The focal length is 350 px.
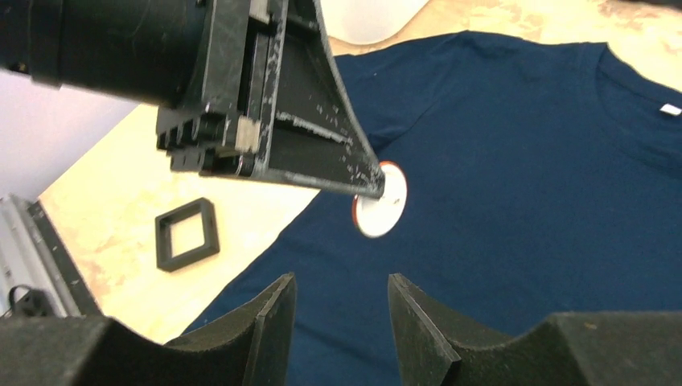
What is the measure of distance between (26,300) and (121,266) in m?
0.119

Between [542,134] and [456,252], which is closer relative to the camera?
[456,252]

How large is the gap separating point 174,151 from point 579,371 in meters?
0.151

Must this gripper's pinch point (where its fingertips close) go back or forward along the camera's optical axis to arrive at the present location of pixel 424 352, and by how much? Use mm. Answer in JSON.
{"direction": "back", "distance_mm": 64}

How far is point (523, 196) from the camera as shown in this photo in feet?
1.112

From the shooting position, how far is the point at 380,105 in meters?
0.432

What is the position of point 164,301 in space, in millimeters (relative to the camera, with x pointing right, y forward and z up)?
(-208, 393, -118)

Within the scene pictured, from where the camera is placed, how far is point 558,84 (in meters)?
0.379

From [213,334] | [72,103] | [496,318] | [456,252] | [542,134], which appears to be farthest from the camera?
[72,103]

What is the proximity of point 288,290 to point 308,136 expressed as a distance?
0.213 feet

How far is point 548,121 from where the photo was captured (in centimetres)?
36.5

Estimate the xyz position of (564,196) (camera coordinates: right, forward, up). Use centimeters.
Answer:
(20.7, 32.9, 0.1)

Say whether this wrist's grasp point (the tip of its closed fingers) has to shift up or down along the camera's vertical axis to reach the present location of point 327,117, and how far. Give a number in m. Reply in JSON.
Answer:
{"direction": "up", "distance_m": 0.071}

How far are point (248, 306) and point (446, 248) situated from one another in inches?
10.56

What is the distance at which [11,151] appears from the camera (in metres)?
0.501

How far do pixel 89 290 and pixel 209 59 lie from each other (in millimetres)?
457

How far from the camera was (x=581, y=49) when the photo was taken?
38.7cm

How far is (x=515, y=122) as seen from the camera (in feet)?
1.228

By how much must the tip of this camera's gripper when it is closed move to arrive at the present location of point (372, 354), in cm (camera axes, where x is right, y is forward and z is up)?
(2.5, 16.7, -10.5)

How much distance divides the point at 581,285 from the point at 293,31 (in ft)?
1.002

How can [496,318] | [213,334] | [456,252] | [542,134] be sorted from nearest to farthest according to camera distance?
1. [213,334]
2. [496,318]
3. [456,252]
4. [542,134]

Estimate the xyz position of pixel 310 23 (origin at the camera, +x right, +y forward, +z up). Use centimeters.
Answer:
(-1.4, 13.8, 6.9)

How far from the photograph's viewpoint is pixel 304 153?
5.78 inches

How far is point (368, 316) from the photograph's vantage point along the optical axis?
328 millimetres

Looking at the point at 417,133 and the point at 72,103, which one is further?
the point at 72,103

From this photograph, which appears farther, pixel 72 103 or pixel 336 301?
pixel 72 103

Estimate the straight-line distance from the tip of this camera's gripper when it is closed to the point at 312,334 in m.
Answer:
0.212
